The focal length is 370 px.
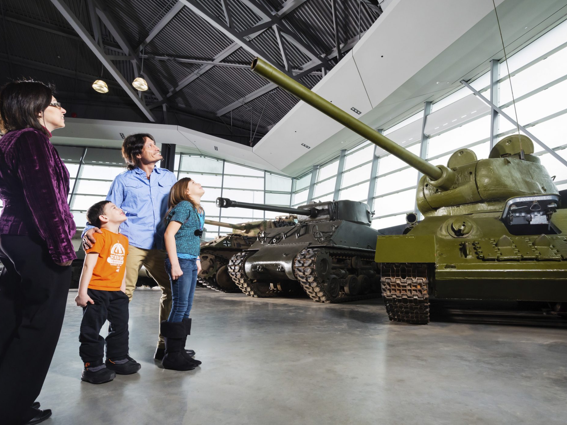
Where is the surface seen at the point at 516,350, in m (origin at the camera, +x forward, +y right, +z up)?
(3.12, 2.06, -1.22)

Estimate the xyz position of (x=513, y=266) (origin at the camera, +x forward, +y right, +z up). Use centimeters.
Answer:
(377, 245, -58)

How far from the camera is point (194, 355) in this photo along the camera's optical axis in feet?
9.72

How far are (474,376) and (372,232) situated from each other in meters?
7.44

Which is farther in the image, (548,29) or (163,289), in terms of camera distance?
(548,29)

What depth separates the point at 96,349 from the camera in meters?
2.41

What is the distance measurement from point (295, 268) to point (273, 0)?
31.9 ft

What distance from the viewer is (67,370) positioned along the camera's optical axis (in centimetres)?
265

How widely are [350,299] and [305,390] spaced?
6.65 meters

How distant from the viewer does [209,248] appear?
10531 millimetres

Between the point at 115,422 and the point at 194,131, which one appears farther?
the point at 194,131

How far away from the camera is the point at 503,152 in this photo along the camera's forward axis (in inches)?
238

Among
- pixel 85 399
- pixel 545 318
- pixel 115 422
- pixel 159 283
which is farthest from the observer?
pixel 545 318

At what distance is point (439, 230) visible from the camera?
4.61 metres

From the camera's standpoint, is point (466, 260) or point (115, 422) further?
point (466, 260)

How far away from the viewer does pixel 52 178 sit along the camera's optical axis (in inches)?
68.8

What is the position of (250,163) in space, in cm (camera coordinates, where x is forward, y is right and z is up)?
(2169, -183, 281)

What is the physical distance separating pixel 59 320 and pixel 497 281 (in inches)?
157

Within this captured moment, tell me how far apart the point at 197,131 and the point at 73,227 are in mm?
17793

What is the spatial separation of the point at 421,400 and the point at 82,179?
21375 millimetres

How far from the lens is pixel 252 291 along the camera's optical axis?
9.09 meters

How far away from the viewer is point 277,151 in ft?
59.0

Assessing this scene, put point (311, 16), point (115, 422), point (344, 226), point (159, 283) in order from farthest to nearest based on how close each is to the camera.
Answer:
point (311, 16), point (344, 226), point (159, 283), point (115, 422)
